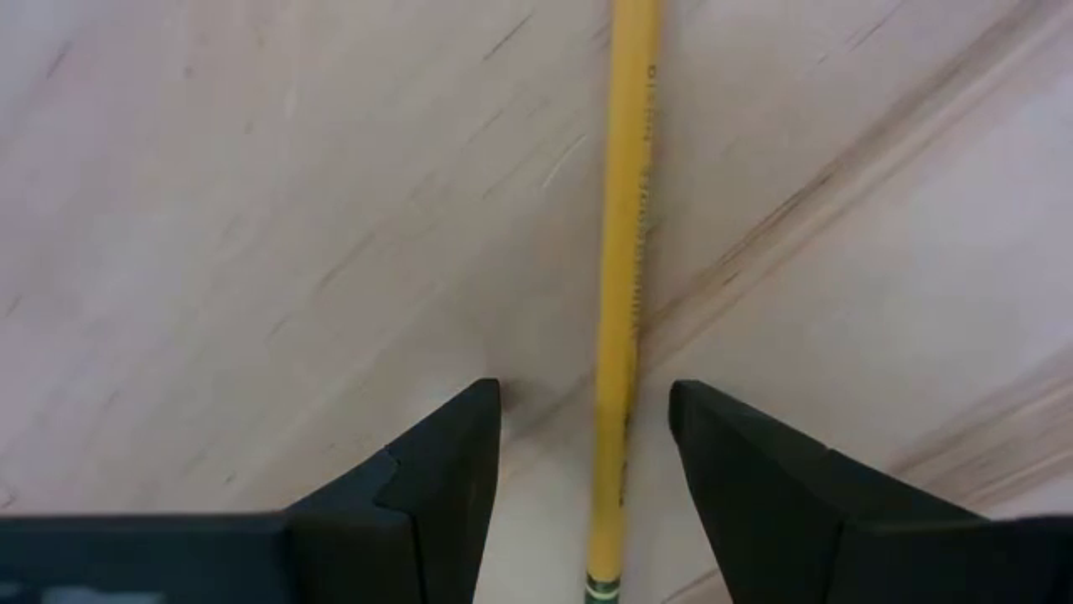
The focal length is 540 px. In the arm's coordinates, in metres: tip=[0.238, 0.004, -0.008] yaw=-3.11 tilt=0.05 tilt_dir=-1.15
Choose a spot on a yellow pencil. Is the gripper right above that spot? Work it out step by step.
Yellow pencil: pixel (621, 319)
Spot straight below the gripper: (591, 402)
Gap right in the picture: about 0.004 m
Gap up in the picture: about 0.020 m
Picture right, in the arm's axes = (cos(yaw), sin(yaw)) = (cos(-3.11), sin(-3.11)) = (-1.000, -0.032)
Picture up, in the arm's axes = (-sin(yaw), cos(yaw)) = (0.032, -1.000)
Move = gap right * picture right + gap up * picture up = 0.004 * (-1.000, -0.032) + 0.020 * (0.032, -1.000) = (-0.003, -0.020) m
Goal = tip + move = (0.238, 0.004) + (-0.003, -0.020) = (0.235, -0.016) m
Distance to move = sqrt((-0.003)^2 + (-0.020)^2) = 0.02022 m
Lined up (within 0.02 m)? 0.02022 >= 0.02, so no
